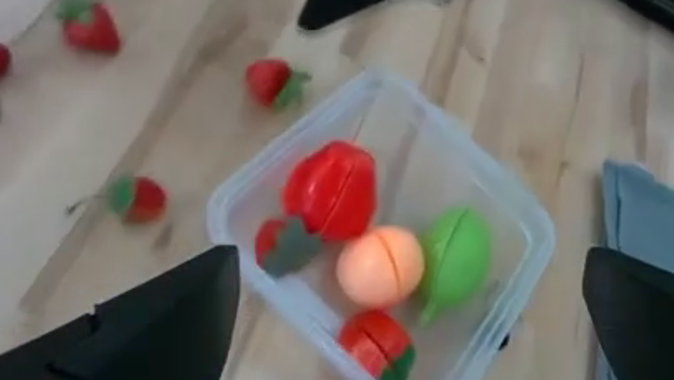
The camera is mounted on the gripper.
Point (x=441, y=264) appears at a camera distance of 0.337 m.
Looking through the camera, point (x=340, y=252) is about 0.361 m away.
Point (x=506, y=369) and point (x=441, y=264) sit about 0.096 m from each other.
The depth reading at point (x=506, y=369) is 0.366 m.
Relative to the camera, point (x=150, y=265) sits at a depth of 0.323 m.
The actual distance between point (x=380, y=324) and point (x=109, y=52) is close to 0.255 m.
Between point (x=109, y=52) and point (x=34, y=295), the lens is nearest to point (x=34, y=295).
